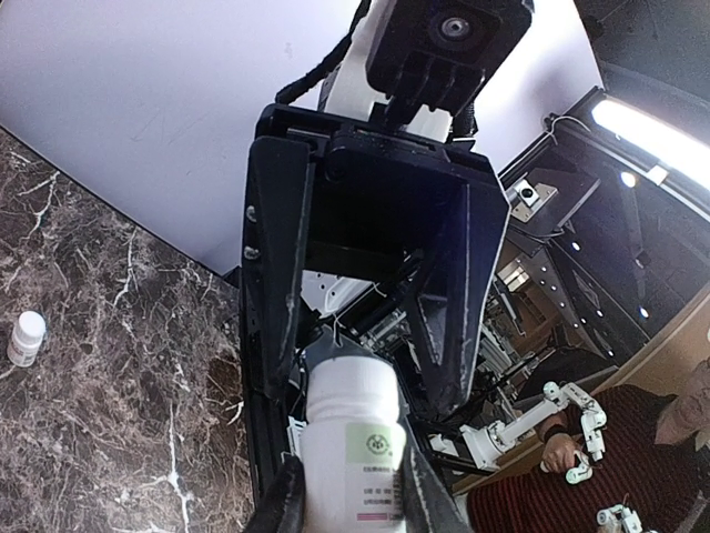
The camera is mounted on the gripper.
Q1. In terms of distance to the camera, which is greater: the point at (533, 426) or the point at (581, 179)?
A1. the point at (533, 426)

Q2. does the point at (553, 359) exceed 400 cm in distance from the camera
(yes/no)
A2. no

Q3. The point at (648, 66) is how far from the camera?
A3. ~210.3 cm

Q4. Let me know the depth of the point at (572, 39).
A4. ~62.7 cm

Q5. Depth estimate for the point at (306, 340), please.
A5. ~56.7 cm

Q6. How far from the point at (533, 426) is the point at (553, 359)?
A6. ~202.7 cm

